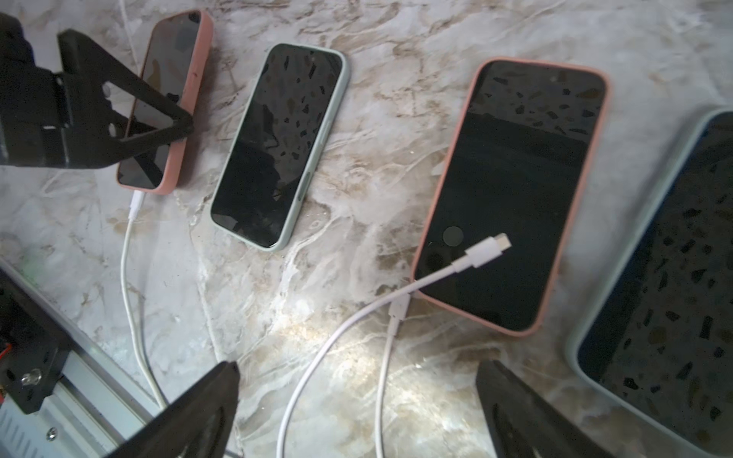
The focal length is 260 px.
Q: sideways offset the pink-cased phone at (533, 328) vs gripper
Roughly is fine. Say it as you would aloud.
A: right nine centimetres
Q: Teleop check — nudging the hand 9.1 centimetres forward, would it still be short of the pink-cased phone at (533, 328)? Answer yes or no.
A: no
